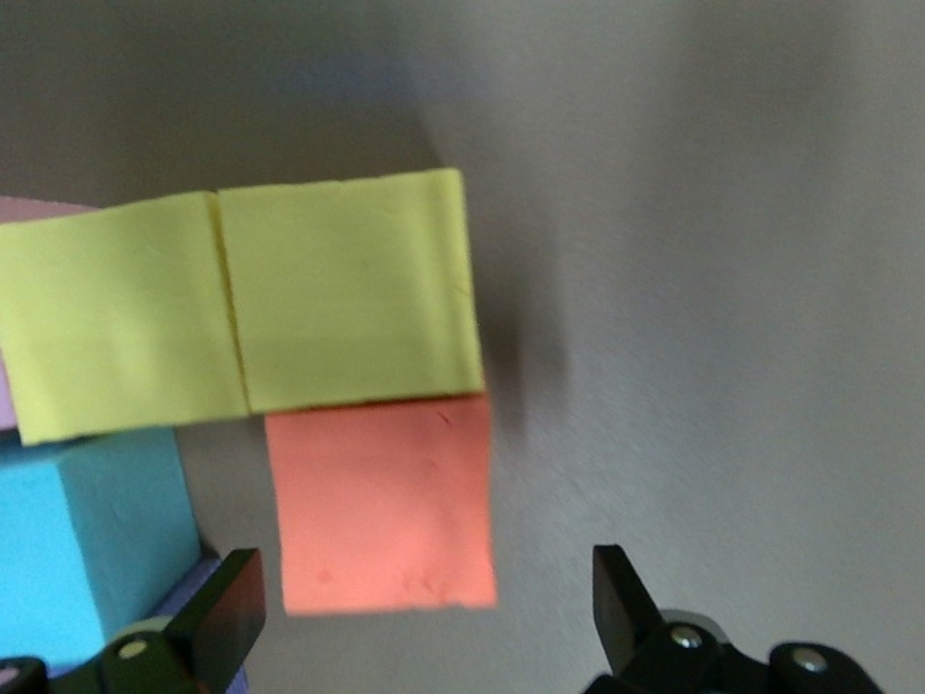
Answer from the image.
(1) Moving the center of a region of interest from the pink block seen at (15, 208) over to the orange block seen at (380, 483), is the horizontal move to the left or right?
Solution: Right
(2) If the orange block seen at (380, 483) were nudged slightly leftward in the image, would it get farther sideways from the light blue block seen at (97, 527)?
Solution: No
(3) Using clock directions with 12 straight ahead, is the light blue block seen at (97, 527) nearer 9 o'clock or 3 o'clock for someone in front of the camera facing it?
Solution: 3 o'clock
